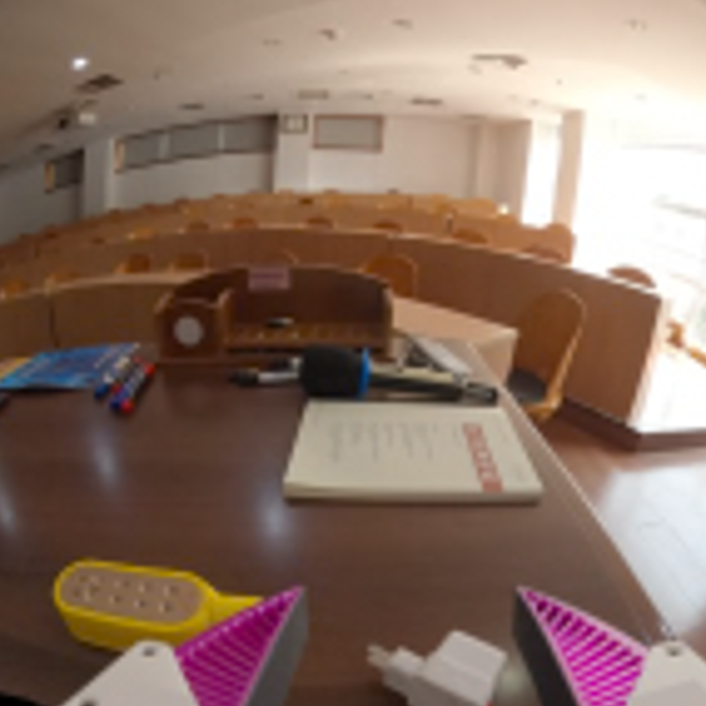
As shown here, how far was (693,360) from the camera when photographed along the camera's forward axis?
137.17 inches

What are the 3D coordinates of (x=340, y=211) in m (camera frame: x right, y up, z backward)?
(-0.144, 1.331, -3.924)

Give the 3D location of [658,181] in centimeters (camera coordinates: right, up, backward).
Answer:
(345.5, 226.5, -392.2)

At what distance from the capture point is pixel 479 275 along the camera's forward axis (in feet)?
8.41

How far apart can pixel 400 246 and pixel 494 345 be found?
5.147 feet

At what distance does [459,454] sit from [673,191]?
5202mm

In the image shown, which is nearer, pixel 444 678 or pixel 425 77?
pixel 444 678

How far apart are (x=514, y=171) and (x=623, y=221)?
1934mm

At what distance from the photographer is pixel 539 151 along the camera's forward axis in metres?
5.39

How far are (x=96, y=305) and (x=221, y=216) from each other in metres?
2.46

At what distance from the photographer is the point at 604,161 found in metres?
4.43

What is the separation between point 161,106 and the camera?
436.2cm

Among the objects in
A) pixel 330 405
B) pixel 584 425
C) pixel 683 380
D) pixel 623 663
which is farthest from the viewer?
pixel 683 380

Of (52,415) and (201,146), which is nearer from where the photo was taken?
(52,415)

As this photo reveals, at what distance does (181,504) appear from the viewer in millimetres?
384

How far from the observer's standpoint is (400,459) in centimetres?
43.9

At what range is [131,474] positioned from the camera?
424 mm

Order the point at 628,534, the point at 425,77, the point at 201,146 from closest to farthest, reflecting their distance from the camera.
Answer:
the point at 628,534 < the point at 425,77 < the point at 201,146

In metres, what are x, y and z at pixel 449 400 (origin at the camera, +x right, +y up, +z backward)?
(0.131, -0.062, -0.577)

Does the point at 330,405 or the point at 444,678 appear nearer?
the point at 444,678

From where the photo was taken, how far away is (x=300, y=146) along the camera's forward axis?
6.30m

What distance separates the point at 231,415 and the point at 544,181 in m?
6.30

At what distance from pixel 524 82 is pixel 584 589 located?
4689mm
